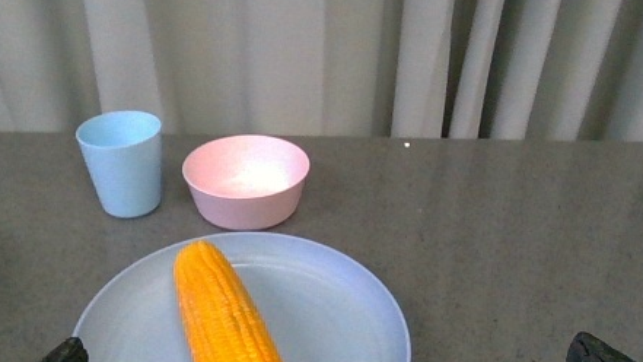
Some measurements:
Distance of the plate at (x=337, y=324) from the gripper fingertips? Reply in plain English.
334 mm away.
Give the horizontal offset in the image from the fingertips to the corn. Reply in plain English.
Estimate: 33 mm left.
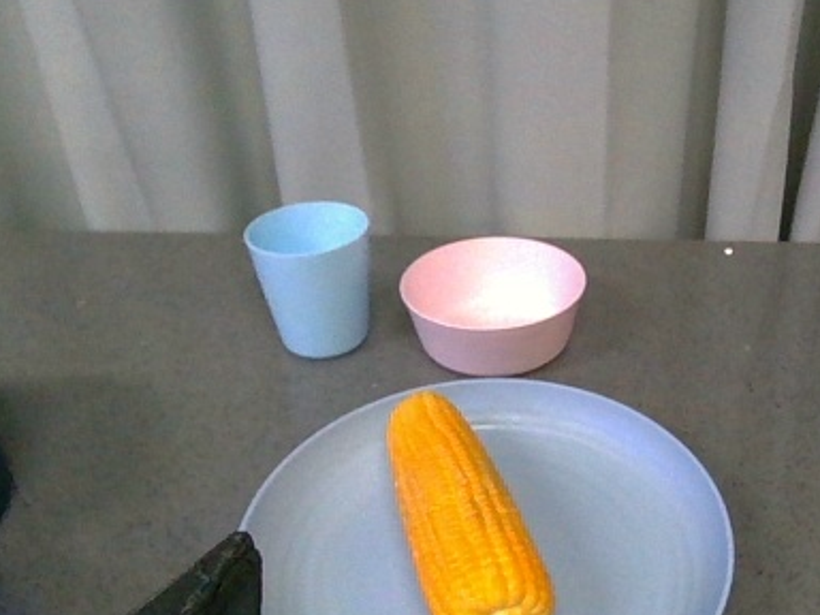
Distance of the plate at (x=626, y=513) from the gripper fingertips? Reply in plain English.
334 mm away.
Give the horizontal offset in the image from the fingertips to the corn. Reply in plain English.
Estimate: 33 mm left.
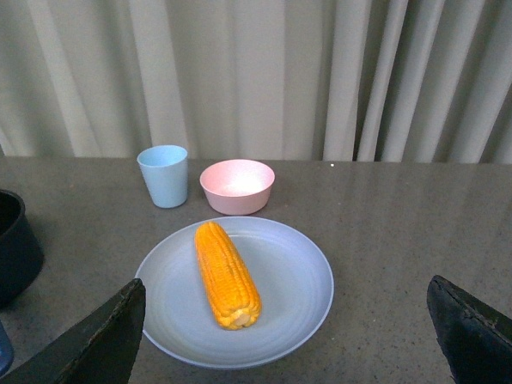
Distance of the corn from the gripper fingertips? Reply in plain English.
257 mm away.
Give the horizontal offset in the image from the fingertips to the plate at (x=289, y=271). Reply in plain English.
Estimate: 32 mm right.
